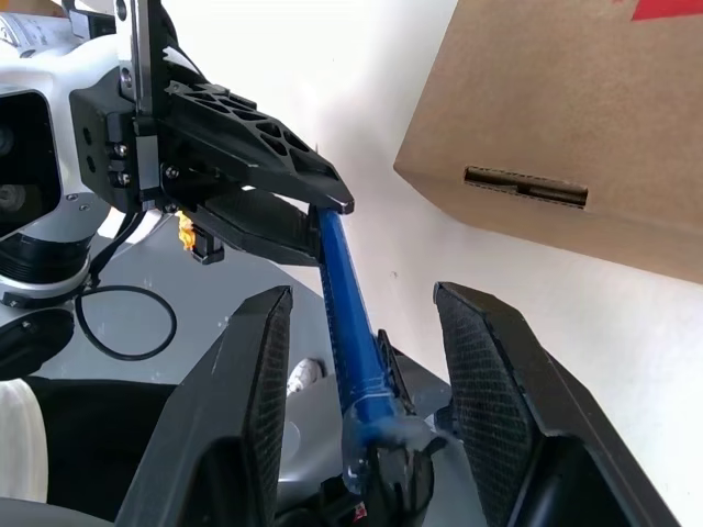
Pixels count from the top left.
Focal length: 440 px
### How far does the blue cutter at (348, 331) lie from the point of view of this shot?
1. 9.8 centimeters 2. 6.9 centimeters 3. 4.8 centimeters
1.

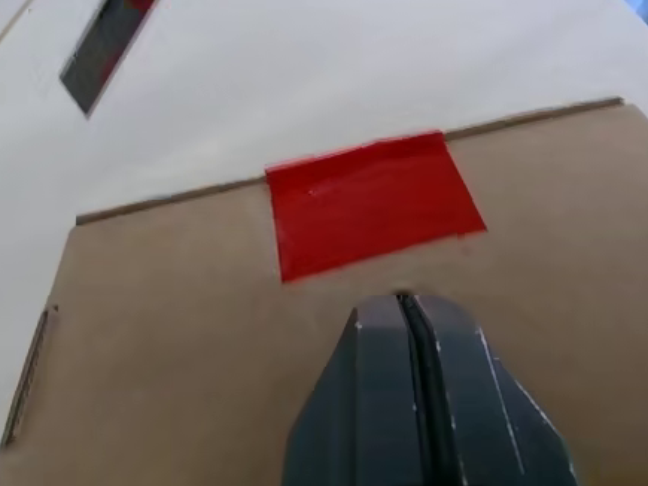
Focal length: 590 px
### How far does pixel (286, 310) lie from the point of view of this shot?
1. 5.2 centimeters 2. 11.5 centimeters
2.

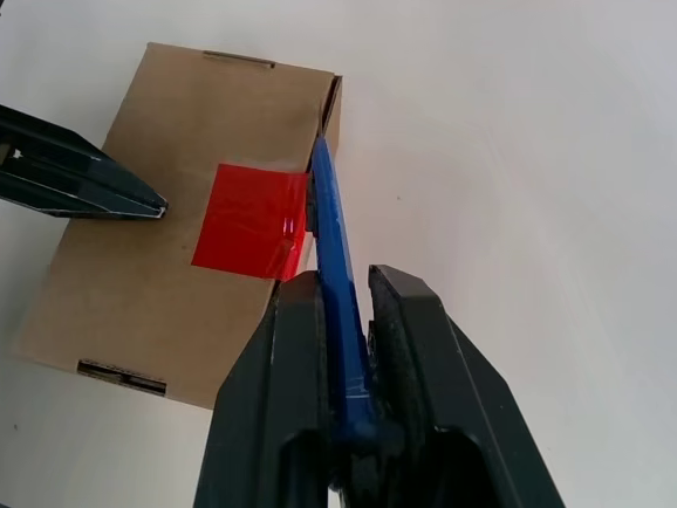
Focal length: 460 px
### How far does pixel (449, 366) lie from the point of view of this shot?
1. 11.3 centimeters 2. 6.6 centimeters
2.

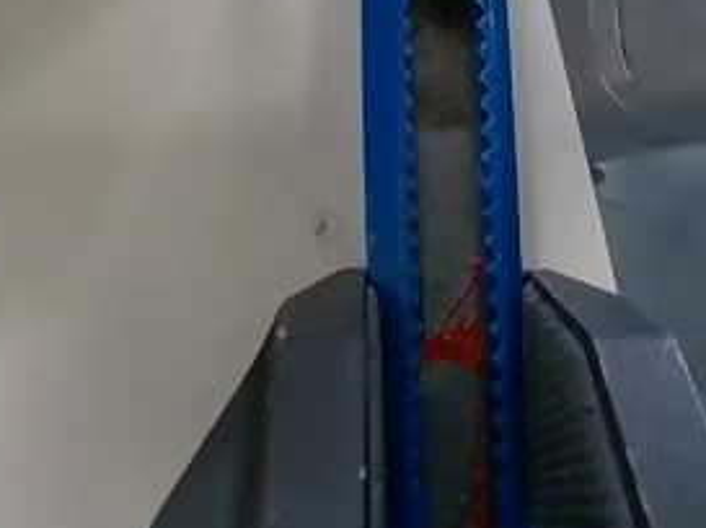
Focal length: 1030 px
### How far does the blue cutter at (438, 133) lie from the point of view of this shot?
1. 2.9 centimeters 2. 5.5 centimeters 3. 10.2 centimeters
3.

